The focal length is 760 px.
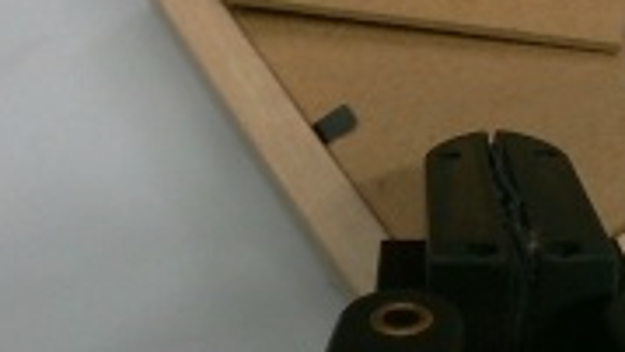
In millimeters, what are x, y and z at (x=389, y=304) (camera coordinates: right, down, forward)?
(8, 13, 73)

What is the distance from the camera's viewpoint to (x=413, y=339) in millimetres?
68

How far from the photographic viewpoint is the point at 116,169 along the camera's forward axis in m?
0.16

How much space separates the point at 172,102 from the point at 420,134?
75 mm

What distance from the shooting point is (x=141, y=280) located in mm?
149

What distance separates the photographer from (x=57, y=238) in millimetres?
156

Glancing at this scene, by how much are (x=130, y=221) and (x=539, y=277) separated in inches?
3.93

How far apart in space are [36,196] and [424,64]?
0.09m

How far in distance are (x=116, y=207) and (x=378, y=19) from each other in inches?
2.75

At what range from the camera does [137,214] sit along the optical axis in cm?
15.6

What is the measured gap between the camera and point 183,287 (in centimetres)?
14.7

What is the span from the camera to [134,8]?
18.1 centimetres

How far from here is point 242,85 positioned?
118 mm

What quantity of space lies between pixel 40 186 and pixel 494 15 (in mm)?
99

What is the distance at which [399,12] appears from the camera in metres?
0.12

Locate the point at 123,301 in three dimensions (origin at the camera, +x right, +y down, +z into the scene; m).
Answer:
(-0.034, 0.023, 0.148)

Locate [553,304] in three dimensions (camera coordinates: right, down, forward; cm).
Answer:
(2.4, 1.3, 7.4)

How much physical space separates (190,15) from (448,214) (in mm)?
76
